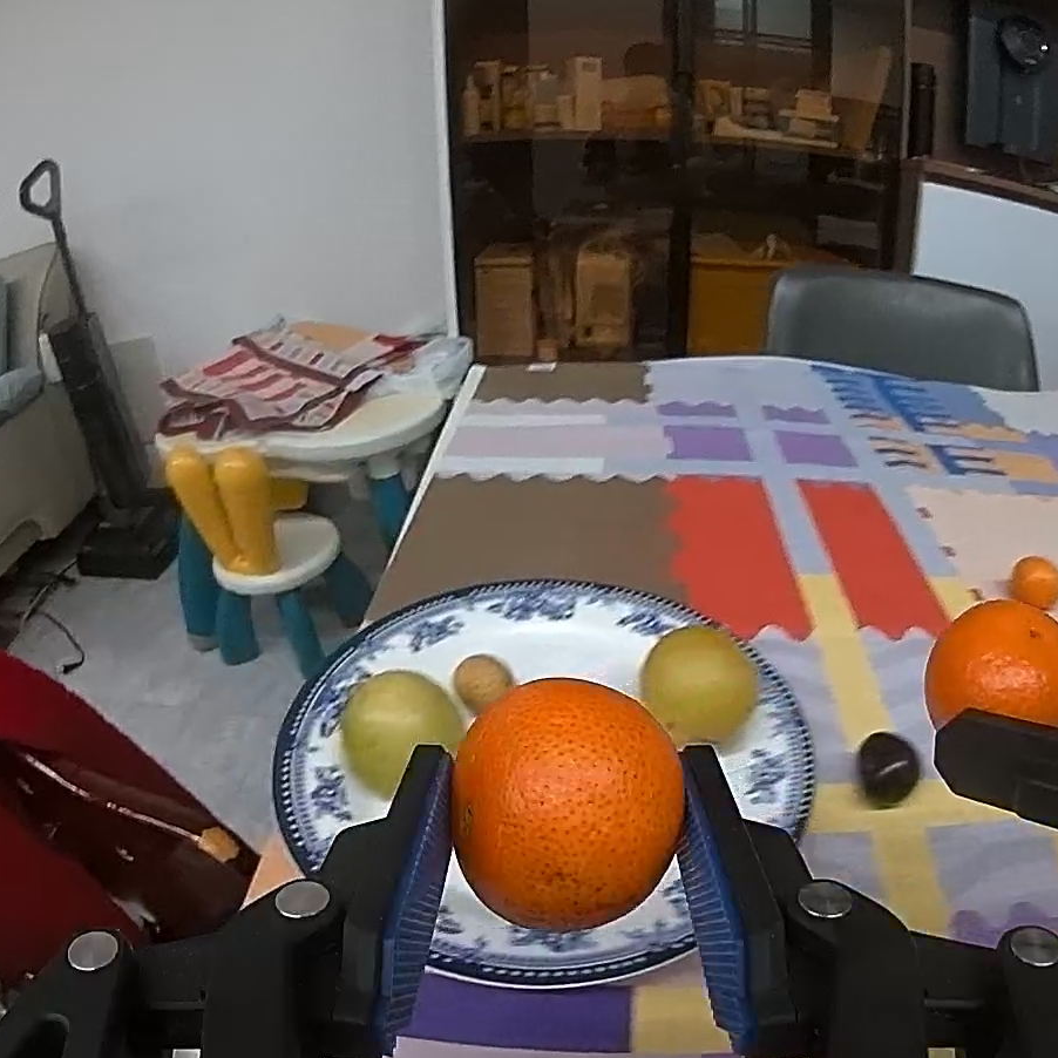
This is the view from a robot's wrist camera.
Subtracting the camera distance of the green fruit at (397, 707) from that of the large orange at (567, 777), is the result positive or negative? Format: JSON
Answer:
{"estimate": "negative"}
If depth keying removed only the more distant of the large orange at (567, 777) and the green fruit at (397, 707), would the green fruit at (397, 707) disappear from the picture? Format: JSON
Answer:
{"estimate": "yes"}
To push the green fruit at (397, 707) closer to the large orange at (567, 777), which way in the camera image should the gripper shove it, right or left? Format: JSON
Answer:
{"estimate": "right"}
